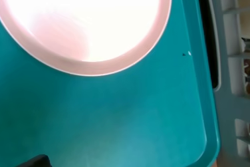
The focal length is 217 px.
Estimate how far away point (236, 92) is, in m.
0.280
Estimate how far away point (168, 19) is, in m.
0.286
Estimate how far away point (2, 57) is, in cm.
23.0
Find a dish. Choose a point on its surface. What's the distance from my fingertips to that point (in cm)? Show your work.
Where the fingertips would meet: at (153, 166), depth ≈ 9.5 cm
Dish: at (78, 16), depth ≈ 24.5 cm
Forward = object depth − fingertip depth = 24.5 − 9.5 = 15.0 cm
Right of the fingertips ≈ -8.7 cm
Down from the fingertips ≈ -11.7 cm
Straight-line distance = √(forward² + right² + down²) = √(15.0² + (-8.7)² + (-11.7)²) = 20.9 cm
